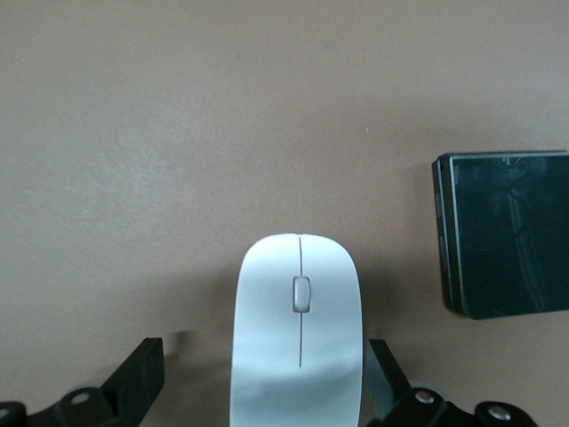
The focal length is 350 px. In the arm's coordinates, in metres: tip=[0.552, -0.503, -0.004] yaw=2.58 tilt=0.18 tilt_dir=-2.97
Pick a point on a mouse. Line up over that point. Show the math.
Mouse: pixel (300, 342)
Spot straight below the gripper: (265, 347)
Gap right in the picture ≈ 0.014 m
Gap up in the picture ≈ 0.009 m
Picture right, in the arm's axes = (cos(yaw), sin(yaw)) = (cos(2.58), sin(2.58)) = (-0.846, 0.533)
Picture up, in the arm's axes = (-sin(yaw), cos(yaw)) = (-0.533, -0.846)
Move = gap right × picture right + gap up × picture up = 0.014 × (-0.846, 0.533) + 0.009 × (-0.533, -0.846) = (-0.017, 0.000) m
Goal = tip + move = (0.552, -0.503) + (-0.017, 0.000) = (0.535, -0.503) m
Length of the move = √((-0.017)² + 0.000²) = 0.017 m
Lined up already (within 0.02 m)? 0.017 < 0.02, so yes
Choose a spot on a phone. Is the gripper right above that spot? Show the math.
Phone: pixel (504, 233)
Spot straight below the gripper: (265, 347)
Gap right in the picture ≈ 0.116 m
Gap up in the picture ≈ 0.052 m
Picture right, in the arm's axes = (cos(yaw), sin(yaw)) = (cos(2.58), sin(2.58)) = (-0.846, 0.533)
Picture up, in the arm's axes = (-sin(yaw), cos(yaw)) = (-0.533, -0.846)
Move = gap right × picture right + gap up × picture up = 0.116 × (-0.846, 0.533) + 0.052 × (-0.533, -0.846) = (-0.126, 0.018) m
Goal = tip + move = (0.552, -0.503) + (-0.126, 0.018) = (0.426, -0.485) m
Length of the move = √((-0.126)² + 0.018²) = 0.127 m
Lined up (within 0.02 m)? 0.127 ≥ 0.02, so no
